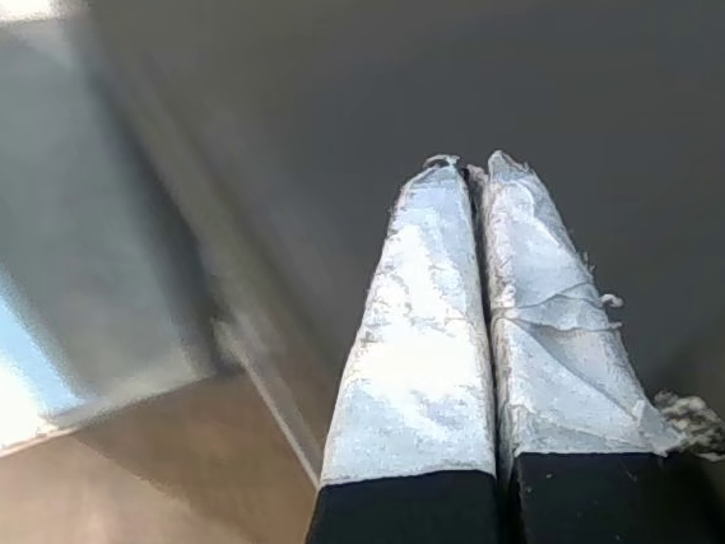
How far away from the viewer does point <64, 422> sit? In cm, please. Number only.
86.1

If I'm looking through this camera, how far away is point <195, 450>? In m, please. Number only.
0.845

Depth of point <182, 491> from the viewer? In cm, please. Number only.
82.3

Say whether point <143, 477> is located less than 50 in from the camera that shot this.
yep

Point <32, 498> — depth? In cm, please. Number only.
81.7

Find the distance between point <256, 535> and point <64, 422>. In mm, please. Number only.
233

